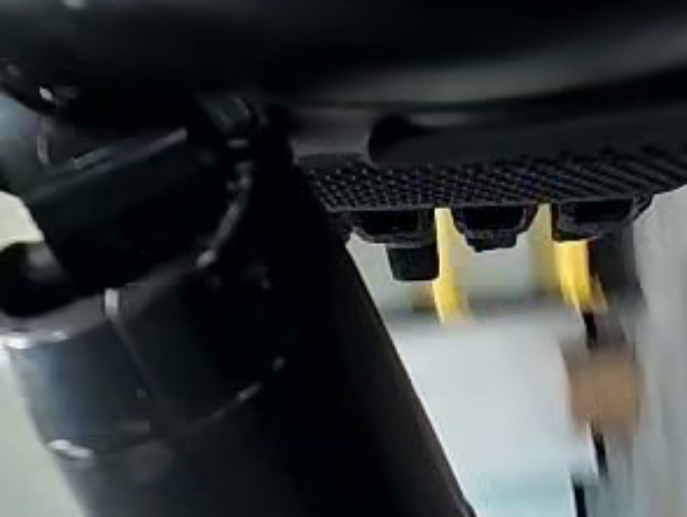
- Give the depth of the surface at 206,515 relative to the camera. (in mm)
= 62
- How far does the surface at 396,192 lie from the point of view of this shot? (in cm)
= 8.7
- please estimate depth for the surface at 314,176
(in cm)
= 7.8
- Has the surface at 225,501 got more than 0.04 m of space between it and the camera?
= Yes
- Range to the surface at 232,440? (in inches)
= 2.4
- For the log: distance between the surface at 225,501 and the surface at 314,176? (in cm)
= 3.5
